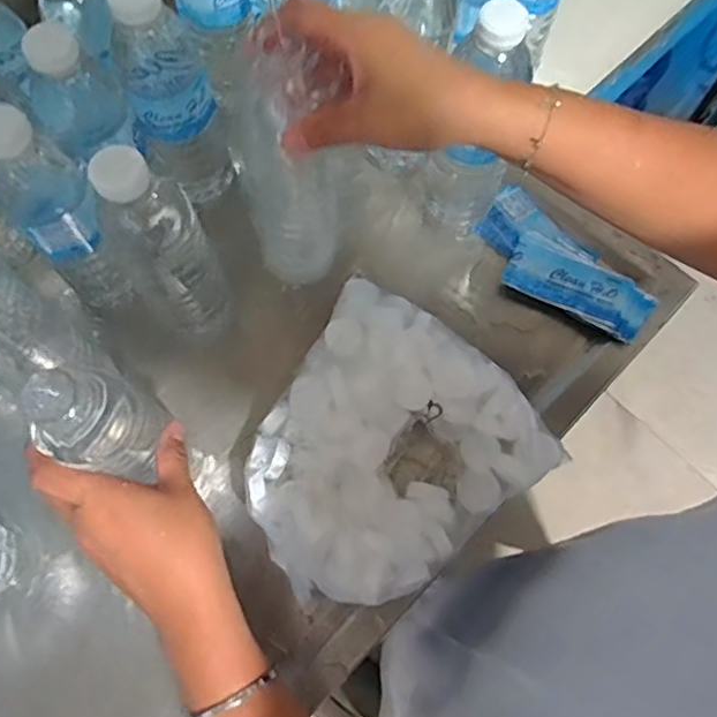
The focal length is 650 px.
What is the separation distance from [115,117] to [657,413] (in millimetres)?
1373

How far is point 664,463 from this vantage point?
1.38m

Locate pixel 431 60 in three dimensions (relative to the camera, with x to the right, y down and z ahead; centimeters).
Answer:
(3.9, -15.8, 34.6)

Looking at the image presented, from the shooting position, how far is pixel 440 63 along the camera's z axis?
346 mm

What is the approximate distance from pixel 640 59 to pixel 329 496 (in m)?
0.62

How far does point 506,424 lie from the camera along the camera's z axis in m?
0.49

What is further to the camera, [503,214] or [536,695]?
[503,214]

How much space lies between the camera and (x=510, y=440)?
0.49 m

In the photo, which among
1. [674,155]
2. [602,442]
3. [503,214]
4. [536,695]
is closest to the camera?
[536,695]

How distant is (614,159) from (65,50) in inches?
13.20

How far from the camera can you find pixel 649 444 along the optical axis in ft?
4.56

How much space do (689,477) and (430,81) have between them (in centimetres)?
129.0

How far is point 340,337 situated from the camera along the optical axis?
511 millimetres

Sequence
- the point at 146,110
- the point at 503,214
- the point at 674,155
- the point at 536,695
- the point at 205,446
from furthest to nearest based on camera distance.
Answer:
the point at 503,214 > the point at 205,446 > the point at 146,110 > the point at 674,155 > the point at 536,695

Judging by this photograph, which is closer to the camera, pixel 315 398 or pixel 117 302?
pixel 315 398

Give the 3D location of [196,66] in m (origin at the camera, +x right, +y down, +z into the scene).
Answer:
(-0.116, -0.210, 0.465)

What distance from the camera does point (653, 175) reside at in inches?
13.91

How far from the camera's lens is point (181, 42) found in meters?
0.45

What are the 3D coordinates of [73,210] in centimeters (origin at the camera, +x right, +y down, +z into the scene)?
(-19.4, -10.1, 44.0)

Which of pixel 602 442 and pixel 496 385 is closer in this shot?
pixel 496 385

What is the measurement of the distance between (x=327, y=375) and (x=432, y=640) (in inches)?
12.12

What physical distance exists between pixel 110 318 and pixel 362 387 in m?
0.22

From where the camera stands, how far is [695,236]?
0.36 meters
